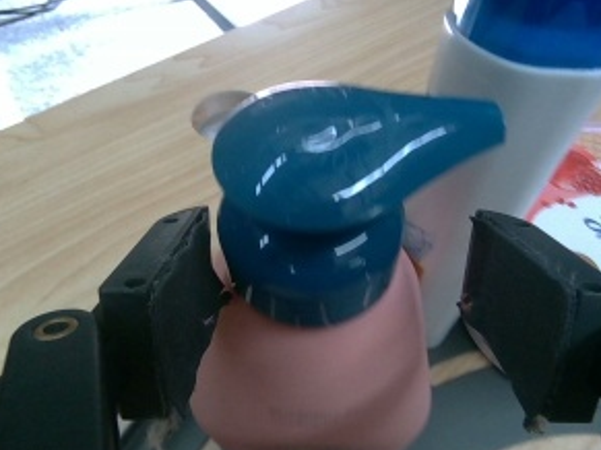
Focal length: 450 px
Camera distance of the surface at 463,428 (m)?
Approximately 0.184 m
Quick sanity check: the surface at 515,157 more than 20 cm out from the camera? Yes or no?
No
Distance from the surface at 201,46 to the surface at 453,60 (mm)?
Approximately 290 mm
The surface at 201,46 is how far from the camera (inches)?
Approximately 13.7 in
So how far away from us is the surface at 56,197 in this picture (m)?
Approximately 0.262 m
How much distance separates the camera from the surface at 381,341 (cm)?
Approximately 10.1 cm
